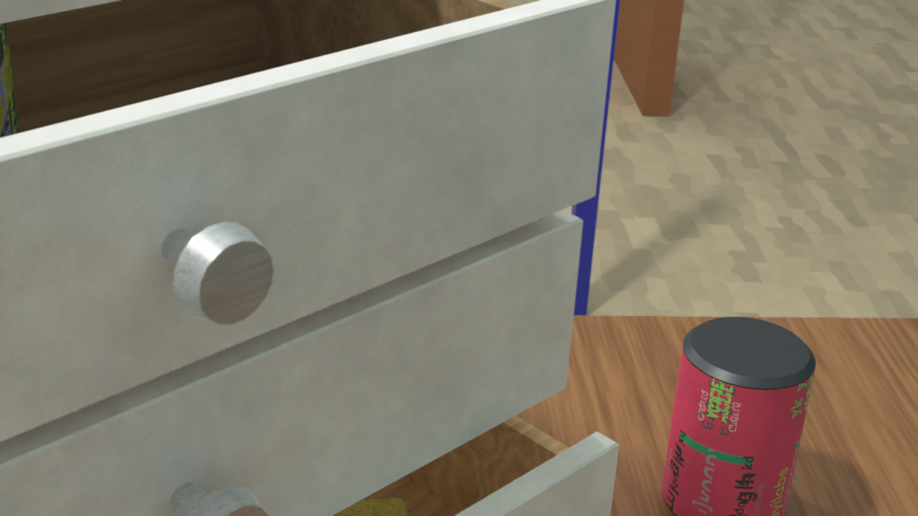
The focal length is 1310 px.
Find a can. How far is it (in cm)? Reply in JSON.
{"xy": [736, 418], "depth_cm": 71.4}
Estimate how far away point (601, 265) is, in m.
2.462
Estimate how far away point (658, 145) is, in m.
3.000
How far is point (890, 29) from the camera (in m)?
3.893
